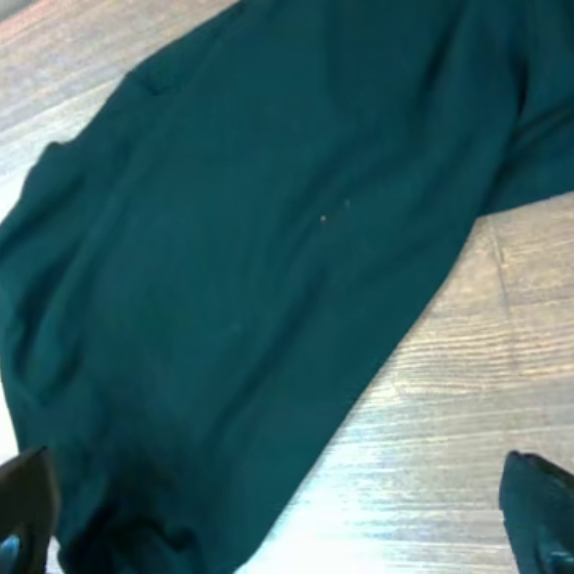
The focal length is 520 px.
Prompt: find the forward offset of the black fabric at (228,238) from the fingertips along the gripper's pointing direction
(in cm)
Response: 28.0 centimetres

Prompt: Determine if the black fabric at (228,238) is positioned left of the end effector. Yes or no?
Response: yes

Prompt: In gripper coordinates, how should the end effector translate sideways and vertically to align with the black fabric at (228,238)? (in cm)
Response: left: 4.6 centimetres, down: 5.3 centimetres

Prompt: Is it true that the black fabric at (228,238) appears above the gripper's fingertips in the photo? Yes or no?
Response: yes

